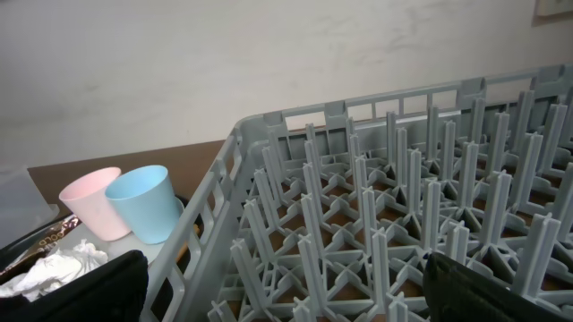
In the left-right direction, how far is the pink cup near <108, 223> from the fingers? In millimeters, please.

Estimate: 236 mm to the left.

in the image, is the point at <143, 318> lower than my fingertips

Yes.

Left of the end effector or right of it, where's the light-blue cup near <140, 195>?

Pretty sure it's left.

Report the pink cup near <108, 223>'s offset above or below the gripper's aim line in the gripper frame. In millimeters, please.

The gripper's vertical error to the pink cup near <108, 223>, expressed in its own frame, is 166 mm down.

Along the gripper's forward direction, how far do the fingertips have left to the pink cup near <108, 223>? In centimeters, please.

Approximately 24.3 cm.

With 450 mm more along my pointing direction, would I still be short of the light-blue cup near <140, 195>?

no

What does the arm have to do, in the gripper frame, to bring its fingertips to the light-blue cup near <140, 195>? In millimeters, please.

Move 166 mm to the left, 103 mm down and 211 mm forward.

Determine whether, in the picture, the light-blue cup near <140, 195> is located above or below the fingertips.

The light-blue cup near <140, 195> appears above the fingertips in the picture.

